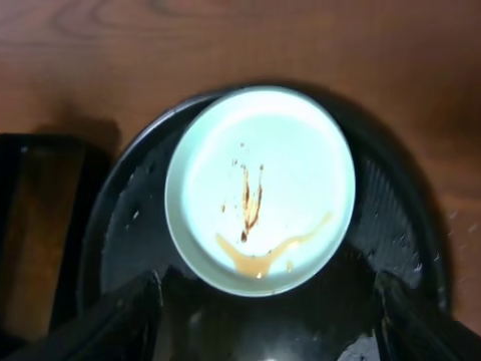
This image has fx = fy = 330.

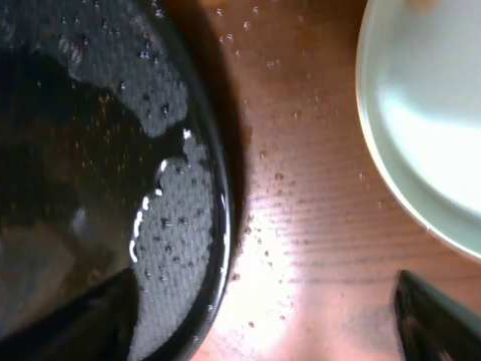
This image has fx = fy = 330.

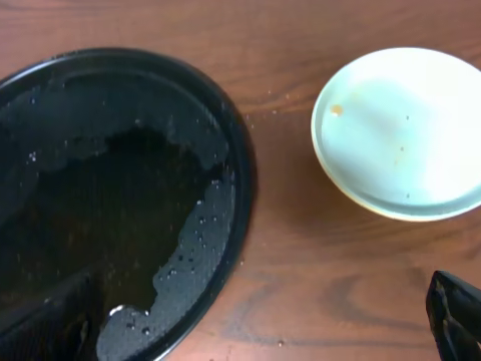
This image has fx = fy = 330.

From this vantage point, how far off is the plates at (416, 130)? 0.320 m
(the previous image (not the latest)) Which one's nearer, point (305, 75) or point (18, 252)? point (305, 75)
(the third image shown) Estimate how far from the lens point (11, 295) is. 0.322 m
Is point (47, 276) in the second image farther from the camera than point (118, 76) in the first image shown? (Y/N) N
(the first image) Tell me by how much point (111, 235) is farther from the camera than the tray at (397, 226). 0.129 m
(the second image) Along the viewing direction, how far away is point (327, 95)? 0.167 m
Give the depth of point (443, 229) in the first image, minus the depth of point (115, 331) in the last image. -0.058 m
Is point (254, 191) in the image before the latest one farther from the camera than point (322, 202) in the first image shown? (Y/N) N
